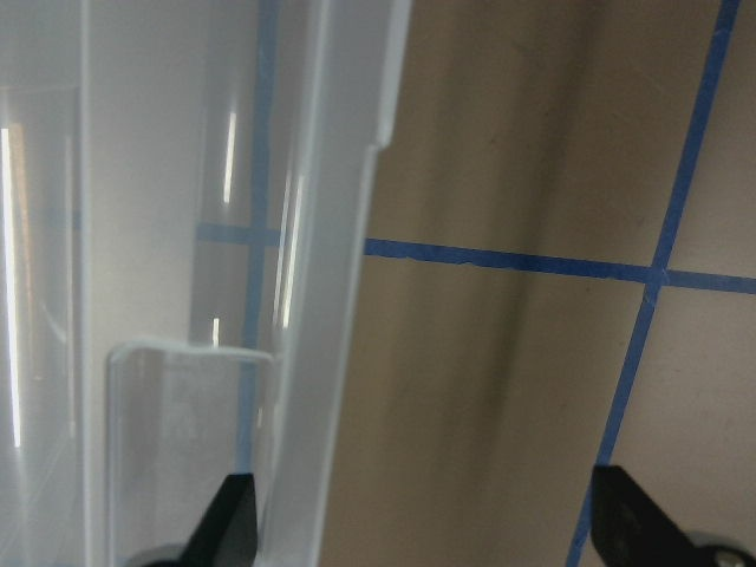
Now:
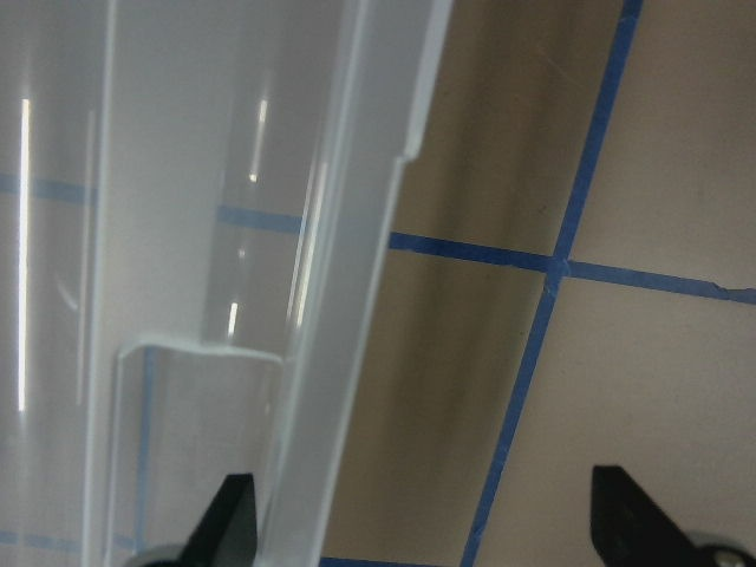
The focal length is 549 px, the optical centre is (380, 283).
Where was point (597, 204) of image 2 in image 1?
[694, 213]
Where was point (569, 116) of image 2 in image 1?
[666, 129]
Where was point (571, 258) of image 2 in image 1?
[669, 267]
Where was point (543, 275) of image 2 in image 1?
[643, 286]
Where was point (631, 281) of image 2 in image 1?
[729, 287]
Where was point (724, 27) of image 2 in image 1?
out of view
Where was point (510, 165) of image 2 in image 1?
[609, 180]
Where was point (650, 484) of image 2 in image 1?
[751, 489]
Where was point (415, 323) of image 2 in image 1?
[516, 339]
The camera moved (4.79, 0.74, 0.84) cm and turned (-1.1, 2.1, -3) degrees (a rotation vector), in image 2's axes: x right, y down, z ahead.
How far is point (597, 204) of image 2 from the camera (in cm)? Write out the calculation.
Match in image 1: (694, 213)
Lens distortion: small
With the camera's turn undone = (694, 213) rotated by (1.1, -2.1, 3) degrees = (672, 220)
Disparity in x = 672 - 597 = 75 px
Pixels from centre = 672 - 380 = 292 px
Depth = (focal length × move right - pixels from centre × move ahead) / disparity = (549 × 4.79 - 292 × 0.84) / 75 = (2629.71 - 245.28) / 75 = 2384.43 / 75 = 31.8 cm
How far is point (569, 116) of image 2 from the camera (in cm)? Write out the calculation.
Match in image 1: (666, 129)
Lens distortion: small
With the camera's turn undone = (666, 129) rotated by (1.1, -2.1, 3) degrees = (650, 135)
Disparity in x = 650 - 569 = 81 px
Pixels from centre = 650 - 380 = 270 px
Depth = (focal length × move right - pixels from centre × move ahead) / disparity = (549 × 4.79 - 270 × 0.84) / 81 = (2629.71 - 226.8) / 81 = 2402.91 / 81 = 29.7 cm
